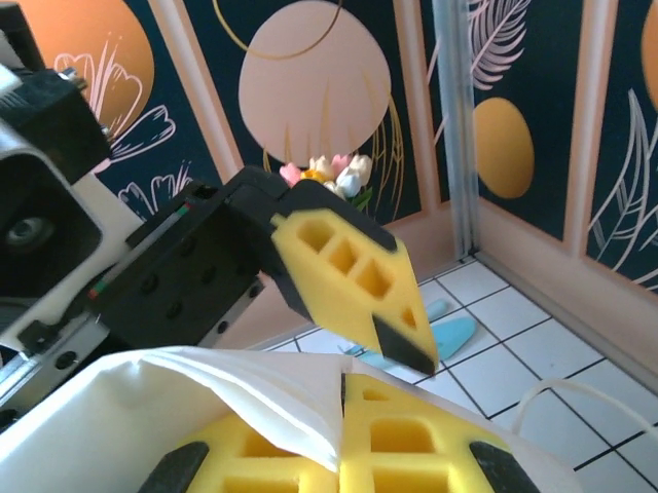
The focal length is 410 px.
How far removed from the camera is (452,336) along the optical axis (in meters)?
0.66

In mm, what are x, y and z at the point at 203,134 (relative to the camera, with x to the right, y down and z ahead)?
(-197, -183, 635)

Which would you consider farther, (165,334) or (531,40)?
(531,40)

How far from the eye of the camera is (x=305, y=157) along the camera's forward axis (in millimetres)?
705

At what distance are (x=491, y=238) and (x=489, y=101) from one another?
0.28 meters

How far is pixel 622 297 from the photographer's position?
22.02 inches

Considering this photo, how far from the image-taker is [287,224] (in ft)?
0.43

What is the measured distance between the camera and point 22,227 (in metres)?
0.09

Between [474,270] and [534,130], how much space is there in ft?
0.98

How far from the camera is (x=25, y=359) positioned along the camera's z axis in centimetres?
12.3

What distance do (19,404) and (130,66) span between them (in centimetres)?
57.3

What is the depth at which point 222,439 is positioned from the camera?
0.07 m

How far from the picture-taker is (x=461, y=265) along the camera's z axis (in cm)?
82.6

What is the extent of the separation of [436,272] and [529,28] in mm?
456

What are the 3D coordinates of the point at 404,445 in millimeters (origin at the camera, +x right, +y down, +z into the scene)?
(13, 34, 71)

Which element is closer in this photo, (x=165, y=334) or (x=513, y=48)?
(x=165, y=334)

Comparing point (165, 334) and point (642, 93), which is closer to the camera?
point (165, 334)

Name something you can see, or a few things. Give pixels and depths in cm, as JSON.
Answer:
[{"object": "light-blue utensil", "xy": [442, 334], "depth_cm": 67.4}, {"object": "sheet", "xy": [247, 401], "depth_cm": 6.9}]
